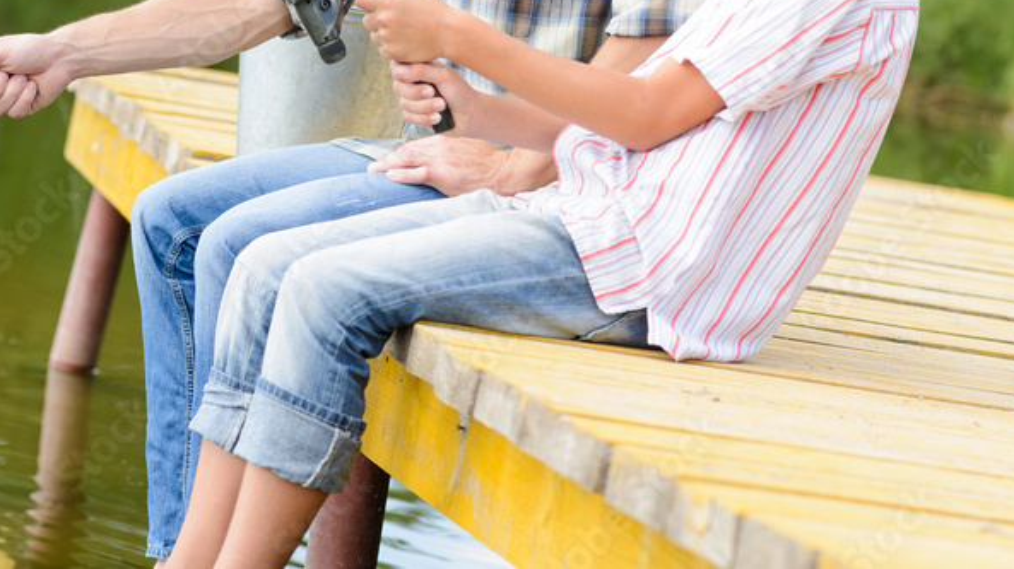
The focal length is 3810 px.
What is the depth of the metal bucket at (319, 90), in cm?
626.2
